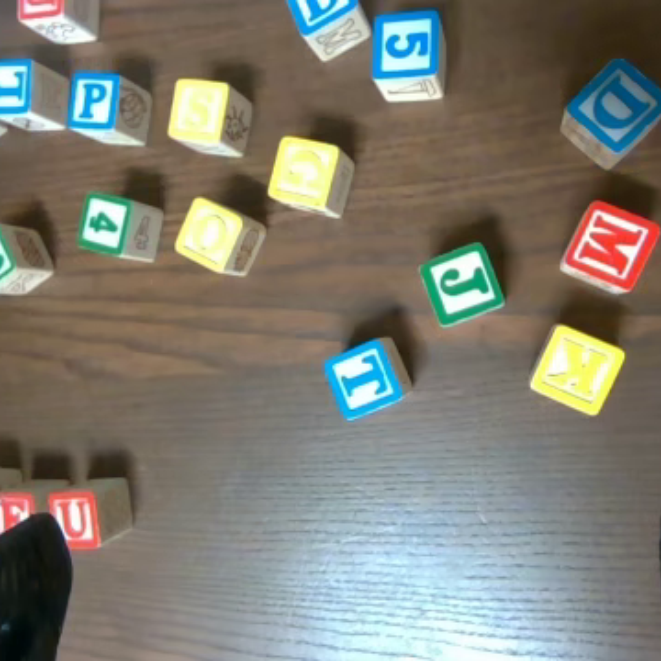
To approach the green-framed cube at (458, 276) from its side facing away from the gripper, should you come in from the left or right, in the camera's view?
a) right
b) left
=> a
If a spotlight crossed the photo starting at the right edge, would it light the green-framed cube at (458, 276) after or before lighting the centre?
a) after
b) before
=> b
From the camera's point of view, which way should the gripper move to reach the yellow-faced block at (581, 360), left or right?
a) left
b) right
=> b
